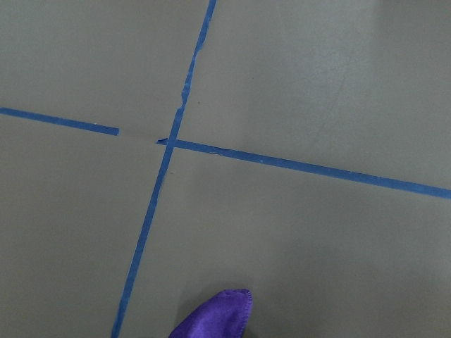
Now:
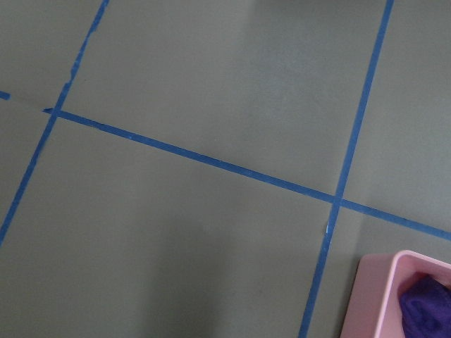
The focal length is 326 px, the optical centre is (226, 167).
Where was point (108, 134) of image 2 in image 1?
[234, 160]
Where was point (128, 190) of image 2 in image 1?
[268, 223]
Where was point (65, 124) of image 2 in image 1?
[182, 154]
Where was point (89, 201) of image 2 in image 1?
[224, 240]
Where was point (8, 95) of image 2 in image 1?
[118, 130]
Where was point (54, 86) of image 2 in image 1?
[166, 114]
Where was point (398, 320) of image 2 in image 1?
out of view
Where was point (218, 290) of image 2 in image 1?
out of view
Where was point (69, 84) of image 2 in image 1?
[181, 109]
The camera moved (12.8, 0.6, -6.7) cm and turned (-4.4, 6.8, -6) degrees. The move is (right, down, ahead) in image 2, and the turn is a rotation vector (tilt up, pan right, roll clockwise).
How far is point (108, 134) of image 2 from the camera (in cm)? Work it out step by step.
Match in image 1: (234, 160)
Lens distortion: small
Corrected for the turn = (234, 160) rotated by (4.4, -6.8, 6) degrees = (197, 134)
Shift in x = 197 - 108 = 89 px
Pixels from centre = 197 - 226 = -29 px
Depth = (focal length * move right - pixels from centre * move ahead) / shift = (326 * 12.8 - (-29) * (-6.7)) / 89 = (4172.8 - 194.3) / 89 = 3978.5 / 89 = 44.7 cm
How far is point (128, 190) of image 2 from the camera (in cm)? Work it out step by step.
Match in image 1: (268, 223)
Lens distortion: small
Corrected for the turn = (268, 223) rotated by (4.4, -6.8, 6) degrees = (224, 199)
Shift in x = 224 - 128 = 96 px
Pixels from centre = 224 - 226 = -2 px
Depth = (focal length * move right - pixels from centre * move ahead) / shift = (326 * 12.8 - (-2) * (-6.7)) / 96 = (4172.8 - 13.4) / 96 = 4159.4 / 96 = 43.3 cm
